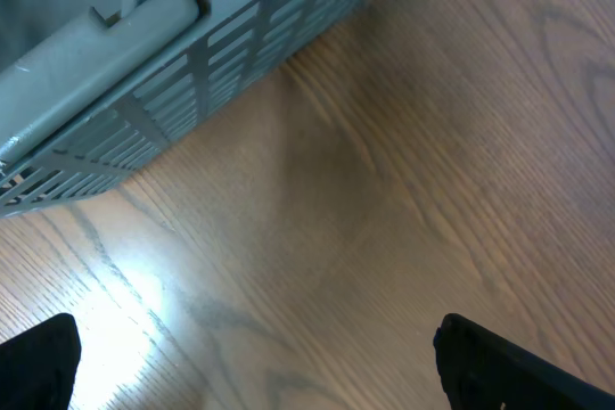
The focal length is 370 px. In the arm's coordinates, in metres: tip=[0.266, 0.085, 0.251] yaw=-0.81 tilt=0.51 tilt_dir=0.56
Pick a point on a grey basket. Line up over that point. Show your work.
Grey basket: pixel (96, 84)
Spot straight below the gripper: (221, 251)
Offset right in the picture ~ -0.037 m
Offset up in the picture ~ 0.060 m
Picture right, in the arm's axes = (cos(yaw), sin(yaw)) = (cos(-0.81), sin(-0.81)) = (0.689, -0.724)
Picture up, in the arm's axes = (-sin(yaw), cos(yaw)) = (0.724, 0.689)
Move = offset right * picture right + offset up * picture up = -0.037 * (0.689, -0.724) + 0.060 * (0.724, 0.689) = (0.018, 0.068) m
New position = tip + move = (0.266, 0.085) + (0.018, 0.068) = (0.284, 0.153) m
Length of the move = sqrt(0.018**2 + 0.068**2) = 0.070 m
Lined up before moving (within 0.02 m)? 0.070 >= 0.02, so no
